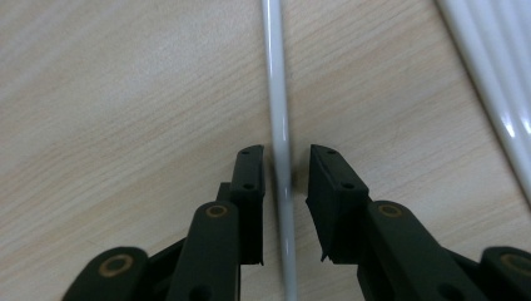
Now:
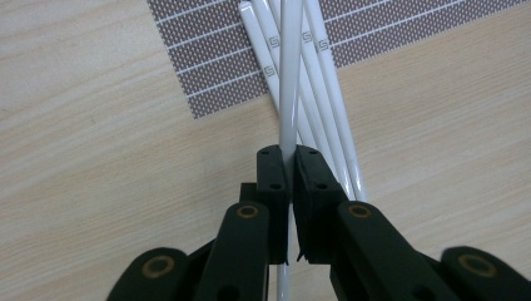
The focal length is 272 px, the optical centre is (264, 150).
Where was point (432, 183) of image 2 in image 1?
out of view
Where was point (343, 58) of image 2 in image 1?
out of view
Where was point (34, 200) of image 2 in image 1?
[51, 90]
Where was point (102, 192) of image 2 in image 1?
[133, 67]
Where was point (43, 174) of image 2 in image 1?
[55, 51]
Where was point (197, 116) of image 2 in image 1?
out of view
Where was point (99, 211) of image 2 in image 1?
[134, 96]
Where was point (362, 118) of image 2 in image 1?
out of view
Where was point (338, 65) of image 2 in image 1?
out of view
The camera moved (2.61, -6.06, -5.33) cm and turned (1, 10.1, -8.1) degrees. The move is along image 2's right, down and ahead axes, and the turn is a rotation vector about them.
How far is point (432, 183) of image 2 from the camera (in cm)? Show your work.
Match in image 1: out of view, so can't triangulate
Estimated depth ≈ 17.1 cm
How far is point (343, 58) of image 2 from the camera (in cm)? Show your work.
Match in image 1: out of view, so can't triangulate
Estimated depth ≈ 14.7 cm
